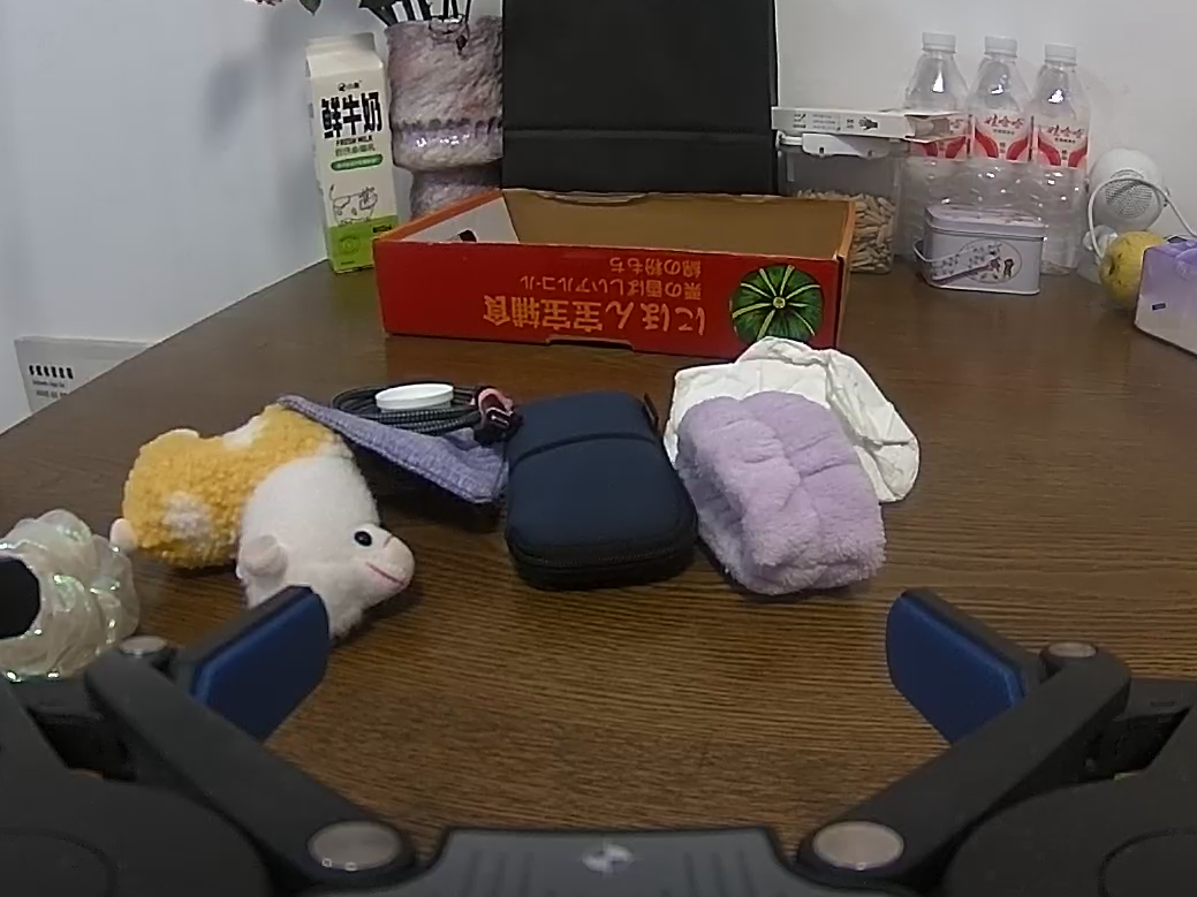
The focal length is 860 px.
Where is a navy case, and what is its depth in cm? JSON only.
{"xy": [598, 510], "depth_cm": 32.4}
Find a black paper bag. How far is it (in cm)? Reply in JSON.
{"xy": [637, 43], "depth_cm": 72.1}
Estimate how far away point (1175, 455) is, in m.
0.398
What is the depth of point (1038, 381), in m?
0.504
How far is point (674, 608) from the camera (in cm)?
31.0
